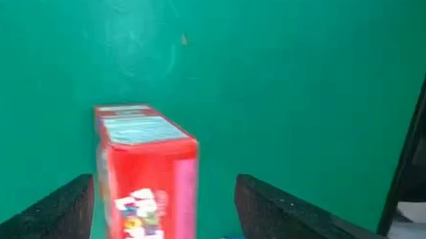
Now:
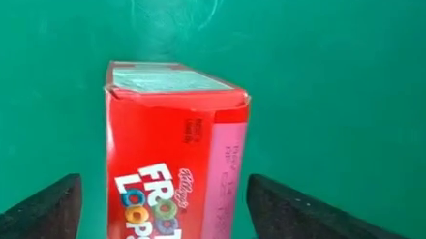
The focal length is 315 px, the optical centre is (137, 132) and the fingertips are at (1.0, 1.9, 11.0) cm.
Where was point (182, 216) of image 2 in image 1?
[162, 221]
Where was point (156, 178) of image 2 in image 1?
[143, 198]
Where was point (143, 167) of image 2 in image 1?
[134, 192]
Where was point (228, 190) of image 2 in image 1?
[190, 201]
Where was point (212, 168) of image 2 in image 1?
[178, 189]
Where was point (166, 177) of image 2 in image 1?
[150, 197]
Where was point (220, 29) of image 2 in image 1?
[178, 75]
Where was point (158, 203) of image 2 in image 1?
[146, 215]
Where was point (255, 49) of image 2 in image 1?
[206, 89]
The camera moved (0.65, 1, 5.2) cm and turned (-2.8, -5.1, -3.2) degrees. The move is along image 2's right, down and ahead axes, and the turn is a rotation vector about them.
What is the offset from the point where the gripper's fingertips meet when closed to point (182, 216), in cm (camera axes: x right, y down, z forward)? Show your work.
Same point in image 1: (162, 221)
Lens distortion: small
Without the rotation = (162, 221) rotated by (2.8, 5.1, 3.2) degrees = (185, 207)
Disparity in y = 207 - 216 = -9 px, too small to triangulate
Depth ≈ 9.5 cm
Right of the camera = (x - centre x) · depth / focal length = (182 - 137) · 9.5 / 315 = 1.4 cm
Down from the camera = (y - centre y) · depth / focal length = (216 - 132) · 9.5 / 315 = 2.5 cm
Offset = (right, down, depth) - fingertips = (1.4, 2.5, 9.5) - (1.0, 1.9, 11.0) = (0.4, 0.6, -1.5) cm
Between the fingers? yes
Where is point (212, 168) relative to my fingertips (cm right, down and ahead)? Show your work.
Same point in image 1: (178, 189)
Lens distortion: small
Without the rotation = (178, 189) rotated by (2.8, 5.1, 3.2) degrees = (204, 177)
Disparity in y = 177 - 168 = 9 px, too small to triangulate
Depth ≈ 9.2 cm
Right of the camera = (x - centre x) · depth / focal length = (212 - 137) · 9.2 / 315 = 2.2 cm
Down from the camera = (y - centre y) · depth / focal length = (168 - 132) · 9.2 / 315 = 1.1 cm
Offset = (right, down, depth) - fingertips = (2.2, 1.1, 9.2) - (1.0, 1.9, 11.0) = (1.2, -0.8, -1.8) cm
Between the fingers? maybe
